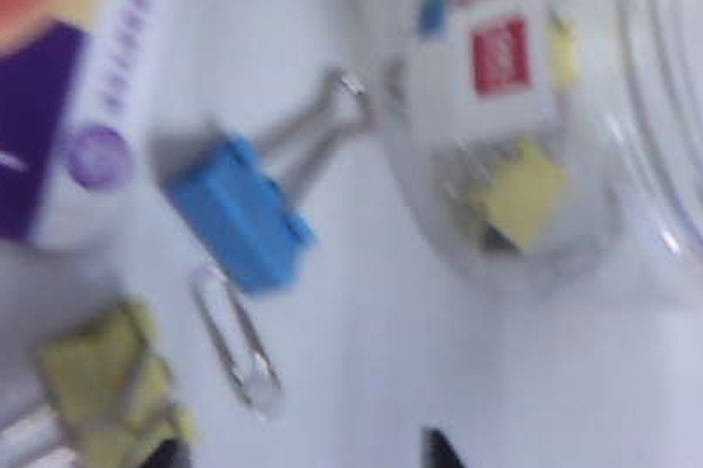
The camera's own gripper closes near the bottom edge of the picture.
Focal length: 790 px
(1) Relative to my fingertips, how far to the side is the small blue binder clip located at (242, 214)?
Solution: left by 1.5 cm
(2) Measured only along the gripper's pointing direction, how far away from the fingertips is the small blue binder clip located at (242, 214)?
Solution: 4.7 cm
